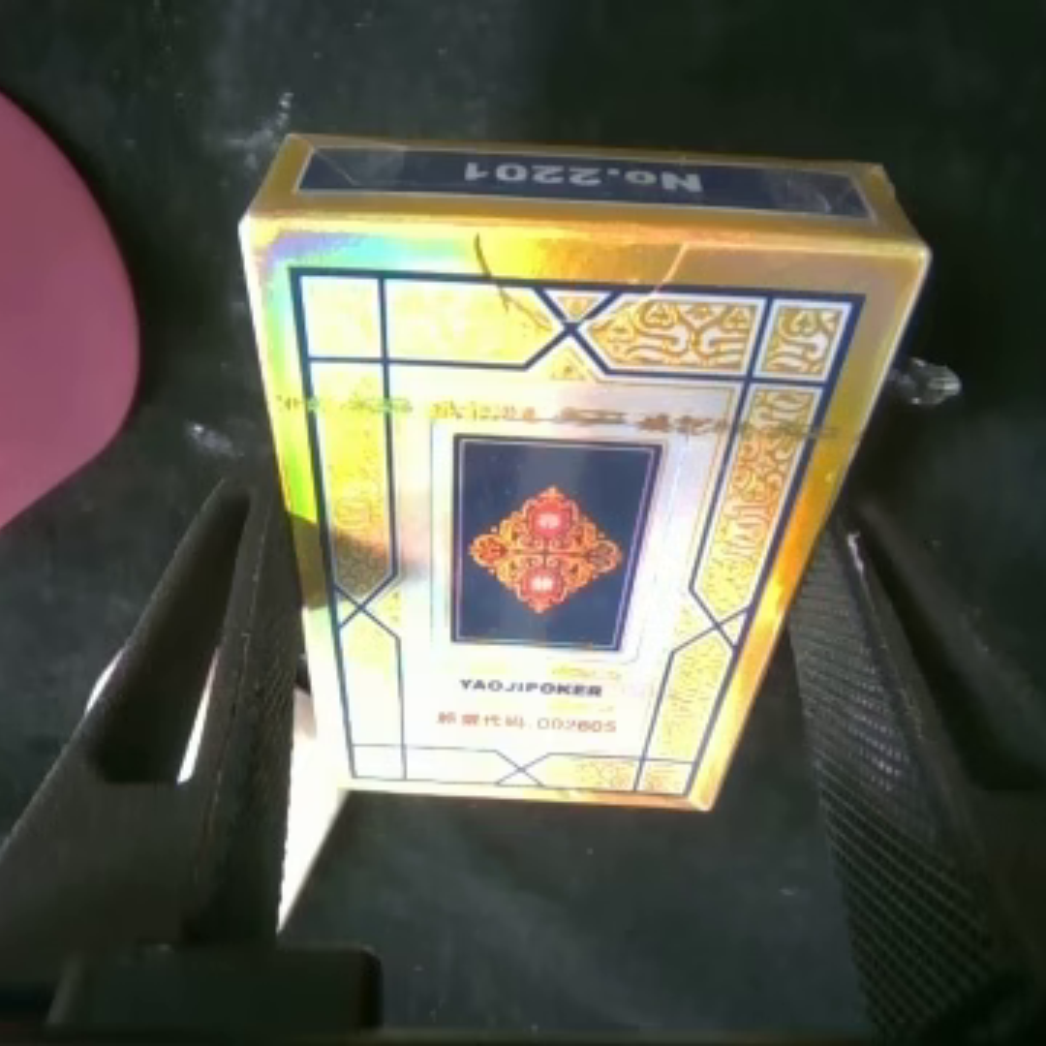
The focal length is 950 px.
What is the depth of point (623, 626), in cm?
12.9
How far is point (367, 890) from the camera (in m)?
0.244
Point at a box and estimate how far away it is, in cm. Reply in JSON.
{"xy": [565, 437], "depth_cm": 10.9}
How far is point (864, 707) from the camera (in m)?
0.105
